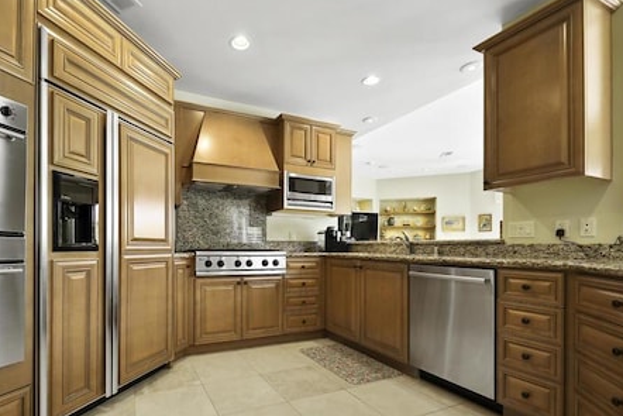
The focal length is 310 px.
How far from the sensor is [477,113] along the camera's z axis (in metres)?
4.80

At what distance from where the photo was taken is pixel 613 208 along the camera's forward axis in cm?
207

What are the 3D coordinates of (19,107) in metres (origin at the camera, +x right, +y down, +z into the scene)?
(-1.32, -0.45, 1.21)

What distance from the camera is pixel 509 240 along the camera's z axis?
244cm

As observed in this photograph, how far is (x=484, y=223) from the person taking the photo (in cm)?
840

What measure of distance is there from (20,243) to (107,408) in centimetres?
110

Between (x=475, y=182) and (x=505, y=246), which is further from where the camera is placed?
(x=475, y=182)

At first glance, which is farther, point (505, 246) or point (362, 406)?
point (505, 246)

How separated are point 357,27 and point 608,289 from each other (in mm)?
2145

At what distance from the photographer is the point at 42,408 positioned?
113 cm

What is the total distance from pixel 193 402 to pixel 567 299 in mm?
2073

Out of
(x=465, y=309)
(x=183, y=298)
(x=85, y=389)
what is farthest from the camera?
(x=183, y=298)

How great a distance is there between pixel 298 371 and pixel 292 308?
0.83 meters

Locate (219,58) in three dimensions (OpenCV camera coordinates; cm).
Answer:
(-84, -126, 269)

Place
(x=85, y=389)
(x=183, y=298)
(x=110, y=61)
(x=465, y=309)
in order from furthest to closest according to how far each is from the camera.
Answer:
1. (x=183, y=298)
2. (x=465, y=309)
3. (x=110, y=61)
4. (x=85, y=389)

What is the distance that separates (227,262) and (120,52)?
1768mm

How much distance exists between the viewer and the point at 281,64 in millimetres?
2854

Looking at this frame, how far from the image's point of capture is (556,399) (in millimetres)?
1652

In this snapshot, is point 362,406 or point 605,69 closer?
point 362,406

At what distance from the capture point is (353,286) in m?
2.91

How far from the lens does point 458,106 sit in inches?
178

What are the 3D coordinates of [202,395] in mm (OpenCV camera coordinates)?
(-718, 1221, 1753)

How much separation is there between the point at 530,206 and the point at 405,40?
1.53 metres
